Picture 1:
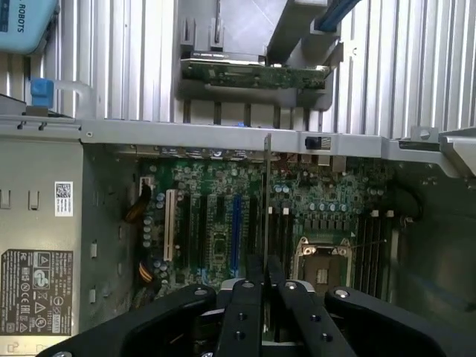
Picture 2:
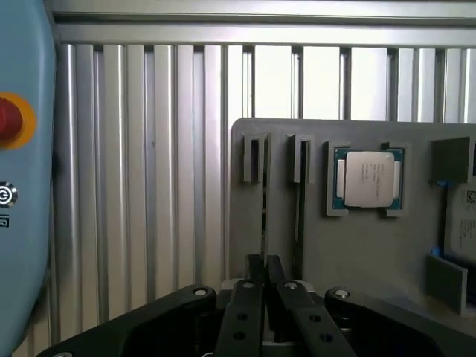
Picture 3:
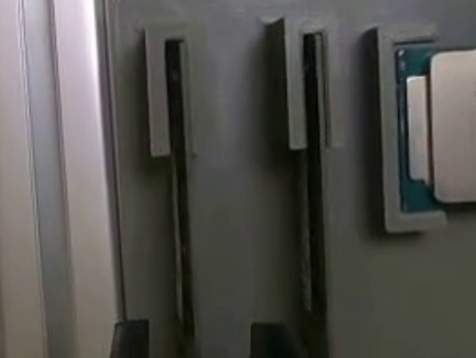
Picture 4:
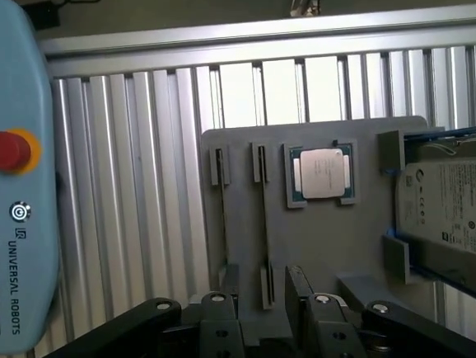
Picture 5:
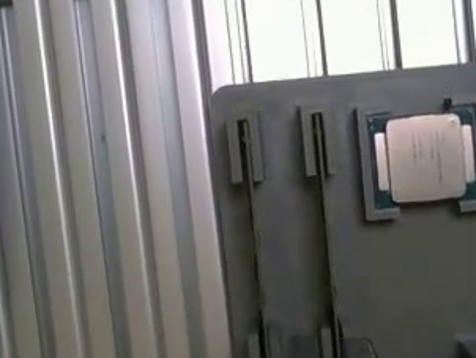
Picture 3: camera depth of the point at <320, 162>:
206 mm
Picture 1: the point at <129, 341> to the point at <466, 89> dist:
516 mm
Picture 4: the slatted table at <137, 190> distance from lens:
310 mm
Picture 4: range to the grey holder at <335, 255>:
301 mm
